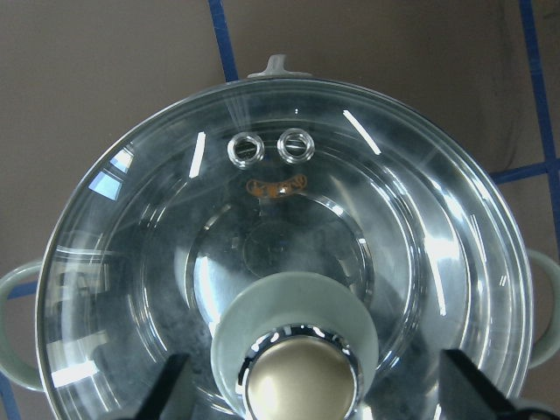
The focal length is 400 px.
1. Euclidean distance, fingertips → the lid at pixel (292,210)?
12.6 centimetres
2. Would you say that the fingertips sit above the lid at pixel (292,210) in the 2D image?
no
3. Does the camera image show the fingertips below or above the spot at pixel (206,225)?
below
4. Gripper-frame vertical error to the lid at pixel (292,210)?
4.8 centimetres up
